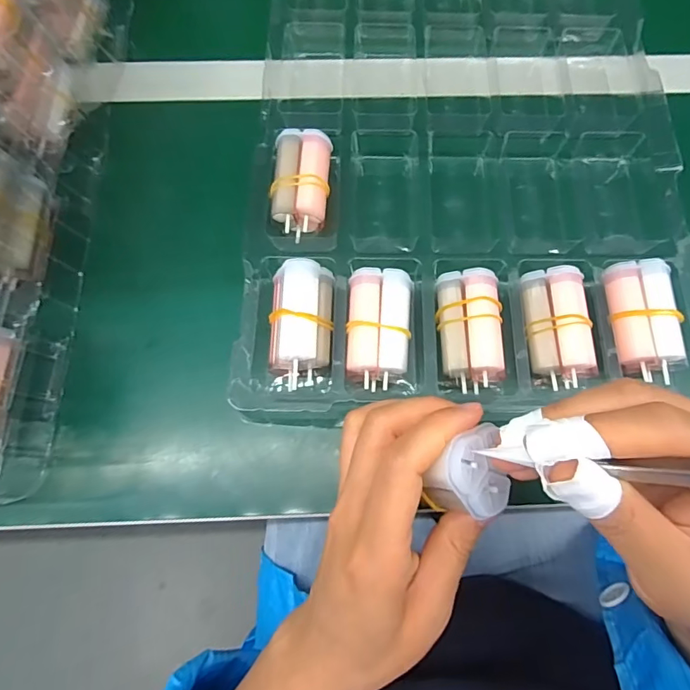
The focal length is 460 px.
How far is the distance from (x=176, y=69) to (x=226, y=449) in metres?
0.322

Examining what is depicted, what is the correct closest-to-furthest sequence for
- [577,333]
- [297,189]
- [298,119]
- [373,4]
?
[577,333] → [297,189] → [298,119] → [373,4]

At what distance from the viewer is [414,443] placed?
181mm

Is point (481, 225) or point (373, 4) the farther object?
point (373, 4)

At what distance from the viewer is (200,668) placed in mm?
266

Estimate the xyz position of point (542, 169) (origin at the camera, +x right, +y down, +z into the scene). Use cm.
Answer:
(14.3, -12.6, 31.0)

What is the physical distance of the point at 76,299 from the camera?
0.301 meters

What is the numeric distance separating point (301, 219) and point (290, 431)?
0.428ft

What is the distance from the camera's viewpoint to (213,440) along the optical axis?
27.7 cm

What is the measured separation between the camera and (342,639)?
0.635 ft

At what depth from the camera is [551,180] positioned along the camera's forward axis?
30.7cm

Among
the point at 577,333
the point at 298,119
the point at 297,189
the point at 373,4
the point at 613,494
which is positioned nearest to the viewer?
the point at 613,494

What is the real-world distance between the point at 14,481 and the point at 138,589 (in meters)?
0.709

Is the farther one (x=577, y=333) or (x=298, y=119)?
(x=298, y=119)

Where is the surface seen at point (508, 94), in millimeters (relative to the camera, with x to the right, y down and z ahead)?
(127, -195, 332)

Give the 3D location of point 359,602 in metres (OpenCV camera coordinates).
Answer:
(0.007, 0.098, 0.181)

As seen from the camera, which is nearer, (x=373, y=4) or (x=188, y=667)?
(x=188, y=667)

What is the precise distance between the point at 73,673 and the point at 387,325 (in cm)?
98.0

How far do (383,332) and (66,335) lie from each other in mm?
194

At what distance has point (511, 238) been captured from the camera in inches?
11.73

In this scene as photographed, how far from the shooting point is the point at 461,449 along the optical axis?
182 millimetres

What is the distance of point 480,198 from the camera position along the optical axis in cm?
30.9

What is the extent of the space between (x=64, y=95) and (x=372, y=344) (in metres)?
0.277
